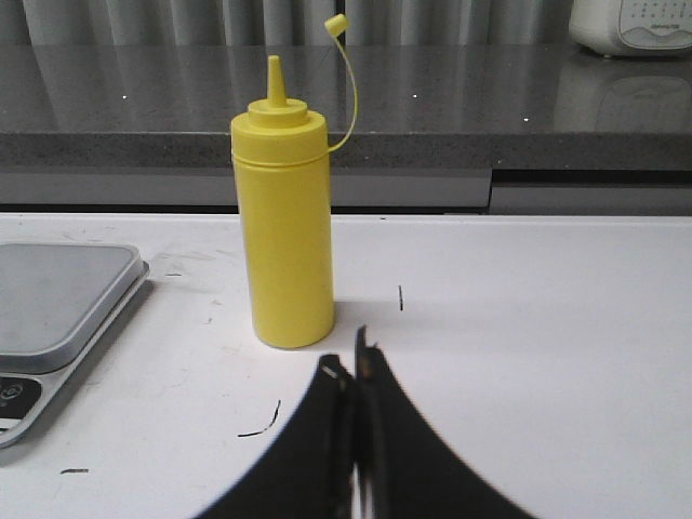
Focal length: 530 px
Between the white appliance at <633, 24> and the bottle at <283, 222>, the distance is 77.7 centimetres.
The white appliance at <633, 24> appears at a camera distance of 84.1 centimetres.
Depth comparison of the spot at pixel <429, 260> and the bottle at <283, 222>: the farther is the spot at pixel <429, 260>.
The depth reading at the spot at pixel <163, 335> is 41.1 centimetres.
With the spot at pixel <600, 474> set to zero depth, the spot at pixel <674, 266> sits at 19.3 centimetres.
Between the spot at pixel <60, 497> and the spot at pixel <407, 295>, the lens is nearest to the spot at pixel <60, 497>.
